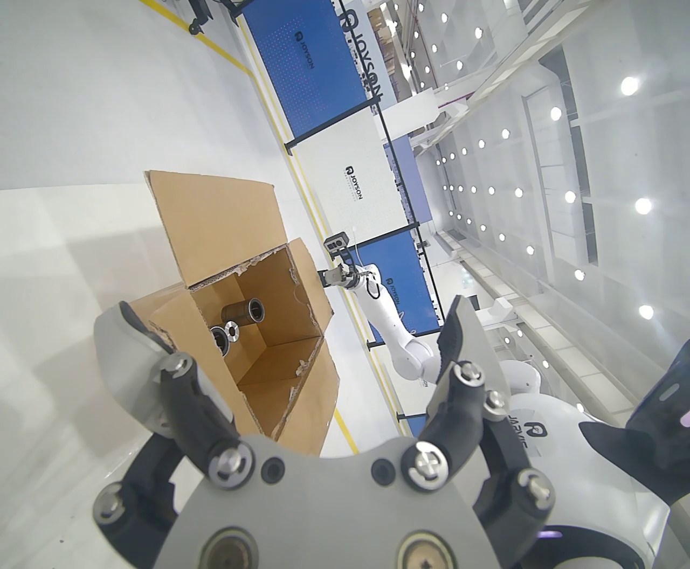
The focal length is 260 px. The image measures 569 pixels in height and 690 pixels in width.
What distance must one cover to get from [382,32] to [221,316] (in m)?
5.88

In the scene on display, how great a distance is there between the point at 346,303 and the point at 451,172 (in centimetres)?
587.8

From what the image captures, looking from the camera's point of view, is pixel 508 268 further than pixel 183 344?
Yes

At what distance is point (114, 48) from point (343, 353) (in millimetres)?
2974

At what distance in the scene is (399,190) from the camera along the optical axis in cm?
292.1

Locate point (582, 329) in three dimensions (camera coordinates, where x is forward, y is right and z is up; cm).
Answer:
(500.5, 518.2, -82.8)

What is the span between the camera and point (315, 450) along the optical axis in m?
0.42

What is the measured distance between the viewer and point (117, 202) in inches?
15.06

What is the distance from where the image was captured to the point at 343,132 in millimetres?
2795

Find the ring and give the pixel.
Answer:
(232,331)

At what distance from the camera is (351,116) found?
2.72 meters

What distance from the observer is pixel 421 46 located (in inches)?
240.57

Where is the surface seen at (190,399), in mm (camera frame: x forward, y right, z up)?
(73, -40, -32)

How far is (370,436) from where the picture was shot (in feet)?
9.89

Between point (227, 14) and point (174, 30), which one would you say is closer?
point (174, 30)

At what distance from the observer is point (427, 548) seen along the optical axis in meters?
0.04

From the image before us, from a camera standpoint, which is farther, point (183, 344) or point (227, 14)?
point (227, 14)

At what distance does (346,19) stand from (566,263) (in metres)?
5.91
